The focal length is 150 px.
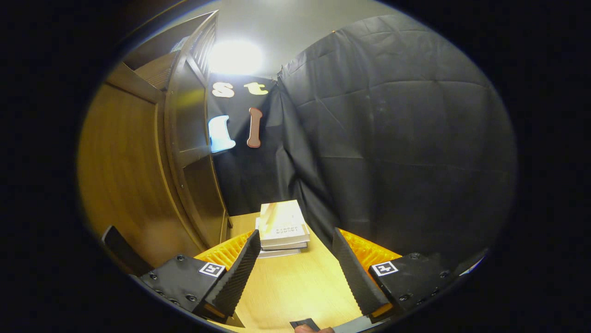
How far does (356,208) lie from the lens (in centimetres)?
71.8

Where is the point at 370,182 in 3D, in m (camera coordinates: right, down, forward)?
(0.347, 0.067, 0.626)

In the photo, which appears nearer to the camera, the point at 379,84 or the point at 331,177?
the point at 379,84

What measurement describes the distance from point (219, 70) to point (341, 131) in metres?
1.347

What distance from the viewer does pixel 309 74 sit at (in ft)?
2.827

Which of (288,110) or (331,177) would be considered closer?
(331,177)

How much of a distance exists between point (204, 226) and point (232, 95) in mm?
1119

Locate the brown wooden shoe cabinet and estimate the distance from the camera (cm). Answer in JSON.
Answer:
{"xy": [184, 152], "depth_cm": 27.1}

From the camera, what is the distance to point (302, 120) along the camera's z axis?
1.045 meters

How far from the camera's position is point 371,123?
56.4cm

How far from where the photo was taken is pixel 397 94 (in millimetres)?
413

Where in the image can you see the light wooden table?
(295, 286)

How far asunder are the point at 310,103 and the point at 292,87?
0.374m

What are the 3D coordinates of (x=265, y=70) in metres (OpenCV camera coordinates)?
(-0.374, -1.346, 1.374)

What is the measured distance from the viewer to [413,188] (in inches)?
17.50

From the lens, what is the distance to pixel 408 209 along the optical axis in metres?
0.466

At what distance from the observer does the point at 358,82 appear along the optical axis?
55.3cm

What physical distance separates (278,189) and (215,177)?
534 mm

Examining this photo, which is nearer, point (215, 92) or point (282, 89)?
point (215, 92)
